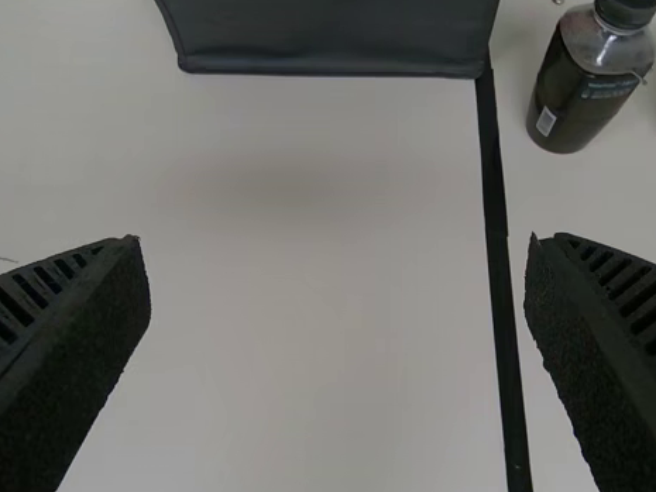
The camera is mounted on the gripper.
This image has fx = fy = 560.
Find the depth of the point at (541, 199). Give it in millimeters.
roughly 472 millimeters
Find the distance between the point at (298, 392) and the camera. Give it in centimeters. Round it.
roughly 43 centimeters
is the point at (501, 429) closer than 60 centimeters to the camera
yes
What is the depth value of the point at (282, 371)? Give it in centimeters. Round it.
roughly 43 centimeters
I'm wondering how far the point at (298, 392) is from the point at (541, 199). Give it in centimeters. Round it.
roughly 26 centimeters
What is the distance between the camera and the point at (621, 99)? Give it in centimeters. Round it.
roughly 40 centimeters
